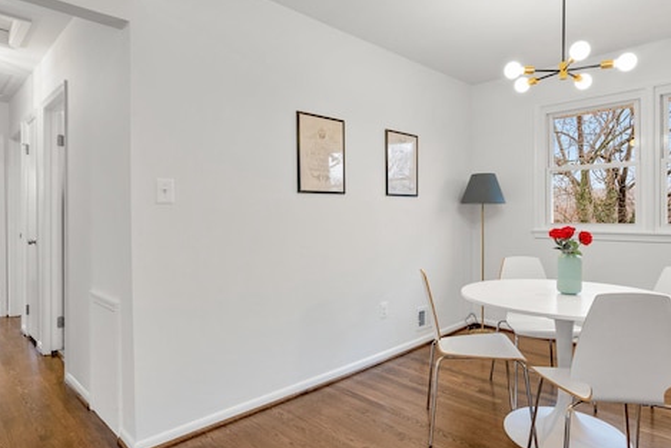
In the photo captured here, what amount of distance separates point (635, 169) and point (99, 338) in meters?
4.08

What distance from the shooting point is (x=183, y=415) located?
7.36 feet

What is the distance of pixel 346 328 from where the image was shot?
3.07 m

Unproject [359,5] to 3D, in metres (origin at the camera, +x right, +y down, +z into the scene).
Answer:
(0.16, -1.39, 2.65)

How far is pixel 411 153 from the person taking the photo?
11.8 feet

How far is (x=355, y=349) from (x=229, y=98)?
1953 millimetres

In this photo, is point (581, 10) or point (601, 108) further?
point (601, 108)

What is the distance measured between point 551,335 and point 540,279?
1.43 feet

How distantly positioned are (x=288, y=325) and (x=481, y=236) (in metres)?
2.46

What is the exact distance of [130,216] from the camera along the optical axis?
6.78 feet

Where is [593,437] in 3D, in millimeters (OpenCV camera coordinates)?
(1289, 1064, 2062)

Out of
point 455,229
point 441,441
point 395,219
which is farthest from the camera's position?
point 455,229

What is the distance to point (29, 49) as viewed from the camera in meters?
3.17

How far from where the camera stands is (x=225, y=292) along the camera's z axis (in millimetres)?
2391

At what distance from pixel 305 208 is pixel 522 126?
2.50 m

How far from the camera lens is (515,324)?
8.45ft

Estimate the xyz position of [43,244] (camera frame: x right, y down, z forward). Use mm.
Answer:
(-2307, 157, 3439)

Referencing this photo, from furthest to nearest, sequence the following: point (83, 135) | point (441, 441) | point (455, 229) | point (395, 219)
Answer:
point (455, 229) → point (395, 219) → point (83, 135) → point (441, 441)

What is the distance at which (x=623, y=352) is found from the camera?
5.02ft

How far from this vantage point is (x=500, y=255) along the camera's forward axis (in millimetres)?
4177

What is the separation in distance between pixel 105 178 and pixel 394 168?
2.06m

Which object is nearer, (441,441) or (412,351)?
(441,441)

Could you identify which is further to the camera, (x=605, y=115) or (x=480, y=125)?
(x=480, y=125)
